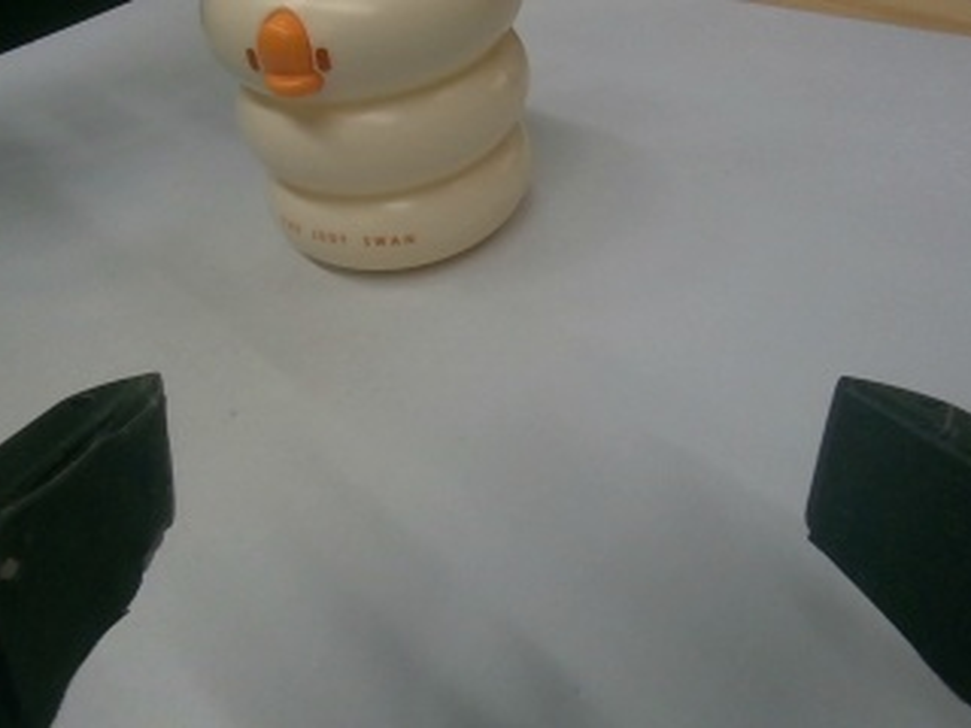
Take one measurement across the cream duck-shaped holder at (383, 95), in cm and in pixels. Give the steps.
Physical size: about 9.4 cm
Edge pixels: (247, 134), (523, 134)
Apparent size = 523 - 247 = 276 px
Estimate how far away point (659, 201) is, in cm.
24.7
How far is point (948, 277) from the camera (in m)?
0.201
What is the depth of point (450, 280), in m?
0.235
